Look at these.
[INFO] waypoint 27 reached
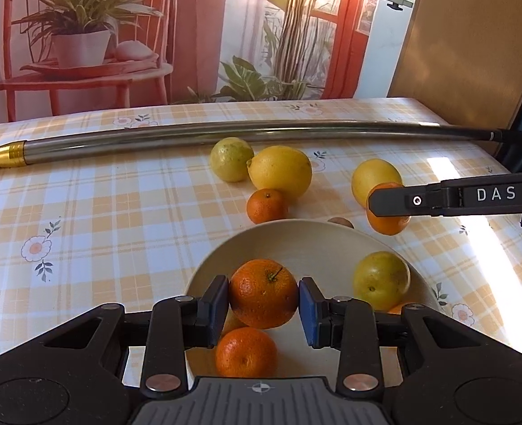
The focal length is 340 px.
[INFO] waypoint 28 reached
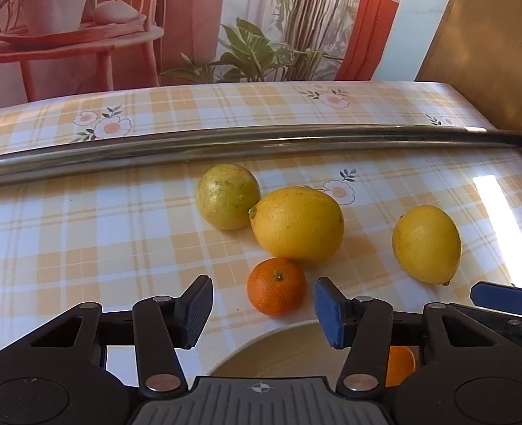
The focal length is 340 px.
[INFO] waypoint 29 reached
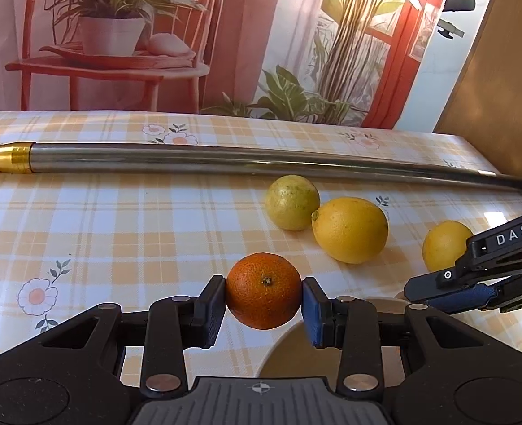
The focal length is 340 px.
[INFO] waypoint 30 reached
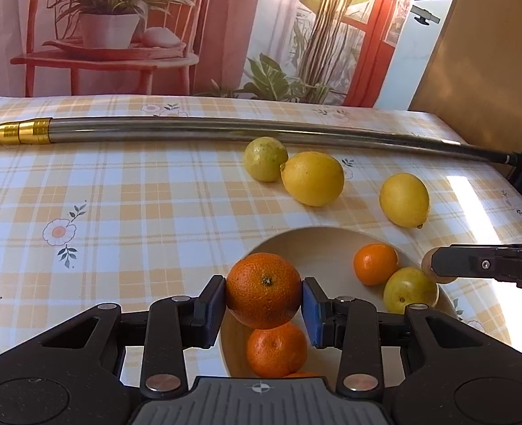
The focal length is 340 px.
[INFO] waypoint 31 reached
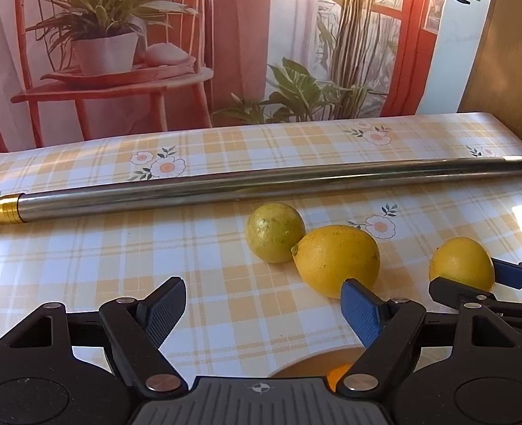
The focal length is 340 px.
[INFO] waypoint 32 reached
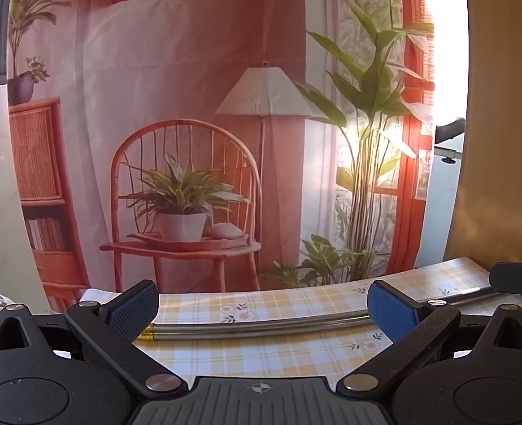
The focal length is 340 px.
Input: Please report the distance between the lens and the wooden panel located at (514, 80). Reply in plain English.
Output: Relative to the camera, the wooden panel located at (514, 80) sits at a depth of 57.8 cm.
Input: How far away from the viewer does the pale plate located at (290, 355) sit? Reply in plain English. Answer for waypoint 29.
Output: The pale plate located at (290, 355) lies at roughly 18.6 cm from the camera.
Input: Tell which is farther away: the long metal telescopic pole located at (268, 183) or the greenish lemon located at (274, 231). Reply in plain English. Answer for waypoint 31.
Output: Comparing the greenish lemon located at (274, 231) and the long metal telescopic pole located at (268, 183), the more distant object is the long metal telescopic pole.
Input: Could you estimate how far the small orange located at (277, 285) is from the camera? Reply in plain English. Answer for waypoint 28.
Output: The distance between the lens and the small orange located at (277, 285) is 19.8 cm.
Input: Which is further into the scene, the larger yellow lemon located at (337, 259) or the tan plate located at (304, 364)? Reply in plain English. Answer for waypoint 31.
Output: Of the larger yellow lemon located at (337, 259) and the tan plate located at (304, 364), the more remote from the camera is the larger yellow lemon.
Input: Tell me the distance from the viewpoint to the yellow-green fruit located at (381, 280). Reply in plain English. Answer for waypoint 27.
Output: The yellow-green fruit located at (381, 280) has a depth from the camera of 23.1 cm.
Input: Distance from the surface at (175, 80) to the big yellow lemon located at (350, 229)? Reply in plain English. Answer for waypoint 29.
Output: The 3D distance between the big yellow lemon located at (350, 229) and the surface at (175, 80) comes to 56.6 cm.
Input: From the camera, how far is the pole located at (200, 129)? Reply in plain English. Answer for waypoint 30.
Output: The depth of the pole located at (200, 129) is 37.4 cm.
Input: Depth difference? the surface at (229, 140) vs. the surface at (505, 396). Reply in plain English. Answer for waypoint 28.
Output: With the surface at (505, 396) set to zero depth, the surface at (229, 140) sits at 23.7 cm.
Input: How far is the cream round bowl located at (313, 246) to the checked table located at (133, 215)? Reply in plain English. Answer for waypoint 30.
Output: The straight-line distance between the cream round bowl located at (313, 246) and the checked table located at (133, 215) is 16.1 cm.
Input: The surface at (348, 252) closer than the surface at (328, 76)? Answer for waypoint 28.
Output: Yep.
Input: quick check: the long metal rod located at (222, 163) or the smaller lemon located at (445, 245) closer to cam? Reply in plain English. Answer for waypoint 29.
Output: Comparing the long metal rod located at (222, 163) and the smaller lemon located at (445, 245), the smaller distance from the camera belongs to the smaller lemon.
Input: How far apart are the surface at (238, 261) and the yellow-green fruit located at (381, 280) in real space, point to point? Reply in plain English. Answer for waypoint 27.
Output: A straight line from the surface at (238, 261) to the yellow-green fruit located at (381, 280) would be 11.0 cm long.
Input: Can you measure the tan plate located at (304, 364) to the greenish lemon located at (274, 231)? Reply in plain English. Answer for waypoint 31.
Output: The estimated distance from the greenish lemon located at (274, 231) to the tan plate located at (304, 364) is 10.1 cm.
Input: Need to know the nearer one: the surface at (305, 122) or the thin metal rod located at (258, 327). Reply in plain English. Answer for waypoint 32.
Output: Between the surface at (305, 122) and the thin metal rod located at (258, 327), the lens is nearest to the thin metal rod located at (258, 327).
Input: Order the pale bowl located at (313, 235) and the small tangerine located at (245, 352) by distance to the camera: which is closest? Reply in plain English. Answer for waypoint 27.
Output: Looking at the pale bowl located at (313, 235) and the small tangerine located at (245, 352), what sits nearer the lens is the small tangerine.
